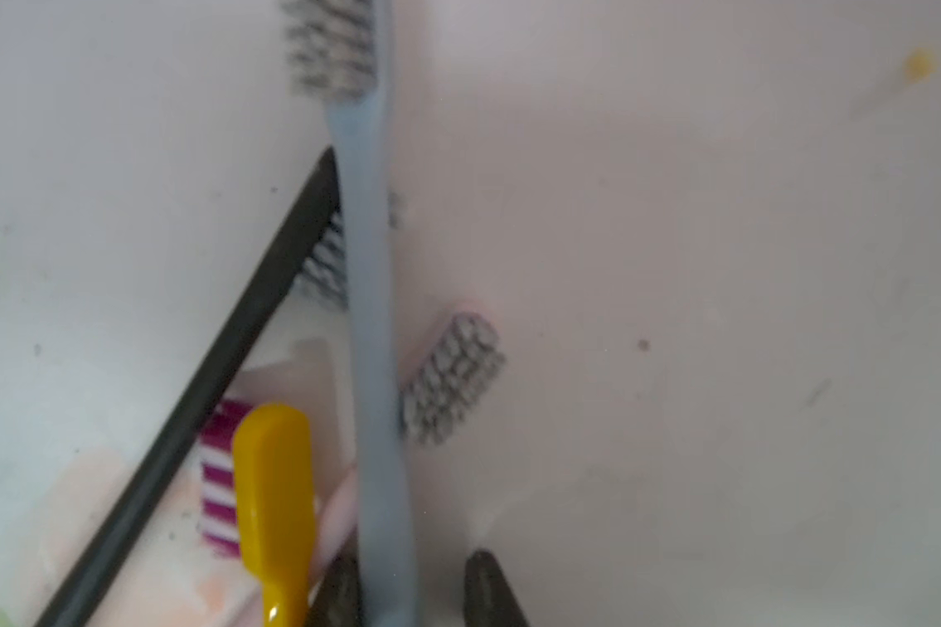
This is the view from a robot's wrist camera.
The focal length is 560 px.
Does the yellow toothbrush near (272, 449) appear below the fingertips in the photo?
no
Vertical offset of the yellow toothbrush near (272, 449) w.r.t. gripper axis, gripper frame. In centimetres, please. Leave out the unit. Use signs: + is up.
2.5
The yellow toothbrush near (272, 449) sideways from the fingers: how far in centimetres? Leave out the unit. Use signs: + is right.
-2.2
